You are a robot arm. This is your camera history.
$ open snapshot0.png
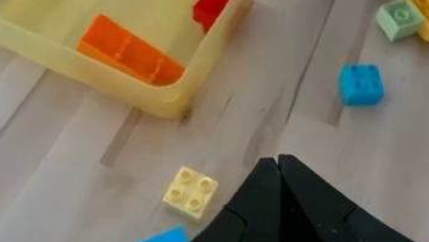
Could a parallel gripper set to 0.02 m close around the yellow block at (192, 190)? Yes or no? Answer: no
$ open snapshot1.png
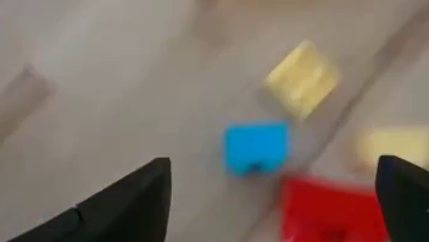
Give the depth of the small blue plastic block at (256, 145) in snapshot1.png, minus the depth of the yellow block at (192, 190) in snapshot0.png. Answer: -0.094 m
